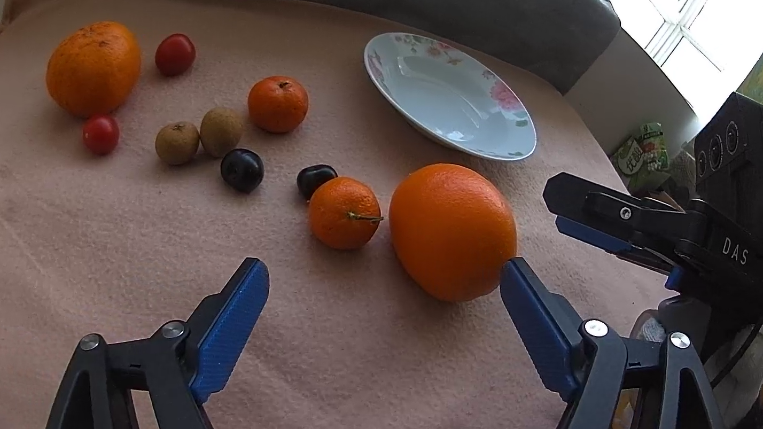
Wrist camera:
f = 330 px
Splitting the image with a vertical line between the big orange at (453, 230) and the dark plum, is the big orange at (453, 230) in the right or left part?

right

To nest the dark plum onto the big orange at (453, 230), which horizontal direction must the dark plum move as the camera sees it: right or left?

right

